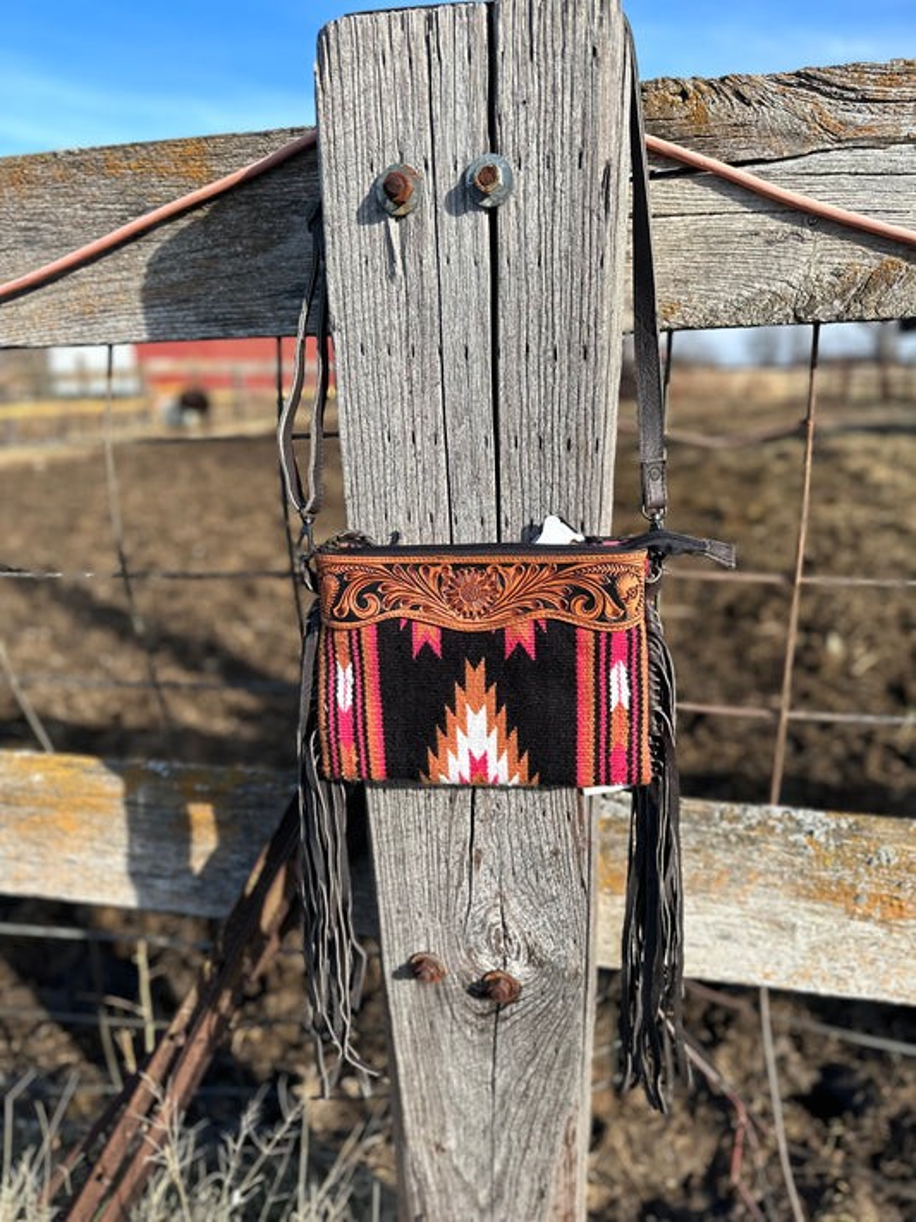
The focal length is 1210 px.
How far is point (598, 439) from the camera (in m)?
0.86
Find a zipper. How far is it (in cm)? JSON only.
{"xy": [561, 550], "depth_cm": 83.7}
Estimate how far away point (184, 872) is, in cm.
119.7
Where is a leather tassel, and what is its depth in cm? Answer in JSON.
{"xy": [655, 903], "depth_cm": 93.5}
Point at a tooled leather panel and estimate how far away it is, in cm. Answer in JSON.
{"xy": [480, 590], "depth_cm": 85.4}
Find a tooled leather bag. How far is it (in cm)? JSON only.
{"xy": [494, 690], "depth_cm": 87.8}
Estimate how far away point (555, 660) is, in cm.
86.4
